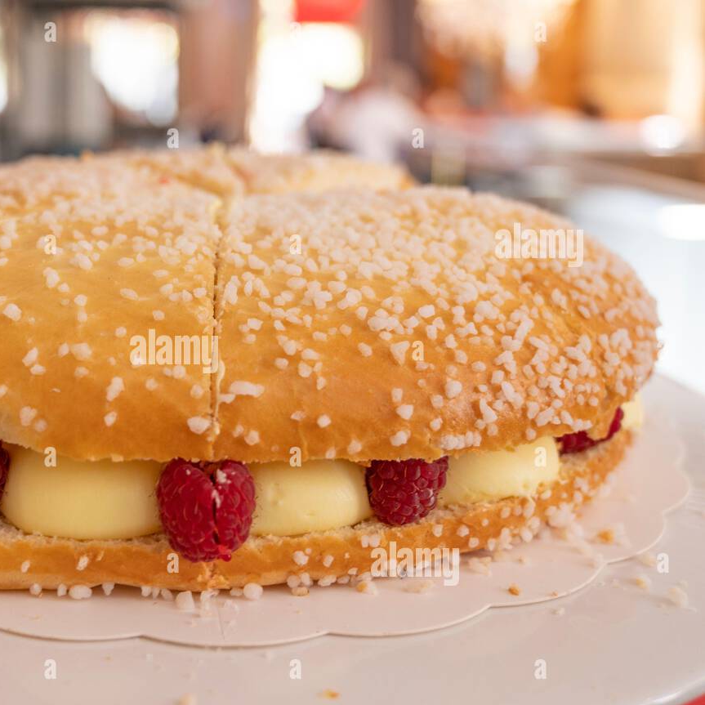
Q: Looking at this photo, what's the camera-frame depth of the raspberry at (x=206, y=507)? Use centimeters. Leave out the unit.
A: 37.0
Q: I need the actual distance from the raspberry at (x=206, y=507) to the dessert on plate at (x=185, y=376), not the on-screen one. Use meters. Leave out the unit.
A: 0.032
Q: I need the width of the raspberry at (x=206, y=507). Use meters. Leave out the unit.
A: 0.022
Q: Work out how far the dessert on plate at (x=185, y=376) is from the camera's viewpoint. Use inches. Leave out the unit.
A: 14.9
